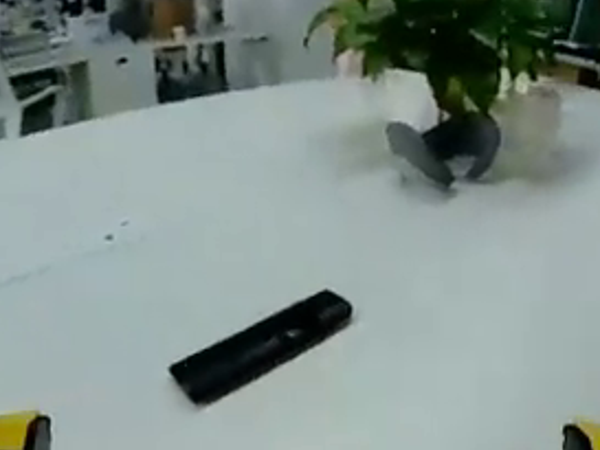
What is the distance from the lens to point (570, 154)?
2.347 feet

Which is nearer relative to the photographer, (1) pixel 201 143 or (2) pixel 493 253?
(2) pixel 493 253

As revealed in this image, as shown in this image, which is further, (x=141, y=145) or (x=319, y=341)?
(x=141, y=145)

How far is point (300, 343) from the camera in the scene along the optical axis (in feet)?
1.12

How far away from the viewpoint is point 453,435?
10.50 inches

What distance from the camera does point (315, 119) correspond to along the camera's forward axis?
2.930 ft

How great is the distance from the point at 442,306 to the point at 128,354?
0.862 feet

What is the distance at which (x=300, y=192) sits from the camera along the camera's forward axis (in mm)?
596

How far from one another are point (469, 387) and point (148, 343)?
0.804 feet

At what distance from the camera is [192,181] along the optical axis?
628mm

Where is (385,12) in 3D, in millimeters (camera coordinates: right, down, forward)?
(129, -321, 641)

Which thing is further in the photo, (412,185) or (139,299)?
(412,185)

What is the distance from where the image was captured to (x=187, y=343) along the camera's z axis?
0.35 m

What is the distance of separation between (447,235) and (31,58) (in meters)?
2.69

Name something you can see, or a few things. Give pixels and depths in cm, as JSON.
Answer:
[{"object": "remote control", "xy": [262, 345], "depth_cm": 33.6}, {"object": "plant", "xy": [449, 29], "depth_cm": 58.8}, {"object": "strip", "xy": [27, 268], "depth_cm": 43.4}, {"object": "table", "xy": [467, 354], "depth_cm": 33.3}]

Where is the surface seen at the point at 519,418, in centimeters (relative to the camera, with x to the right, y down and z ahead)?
(14.8, 13.4, 27.2)

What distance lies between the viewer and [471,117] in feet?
2.08

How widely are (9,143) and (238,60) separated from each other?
266.6 cm
